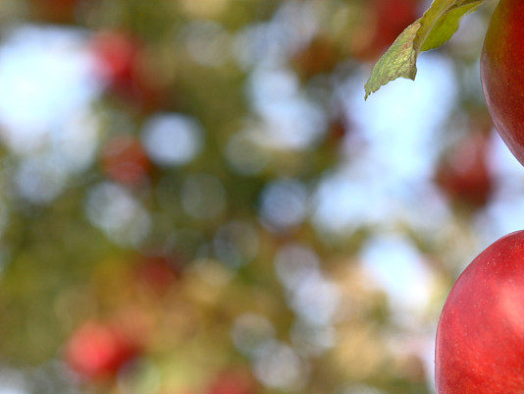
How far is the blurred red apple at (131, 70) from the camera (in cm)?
332.8
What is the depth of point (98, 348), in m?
3.394
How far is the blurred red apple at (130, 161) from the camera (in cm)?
336.4
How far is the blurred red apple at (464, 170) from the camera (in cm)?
360.3
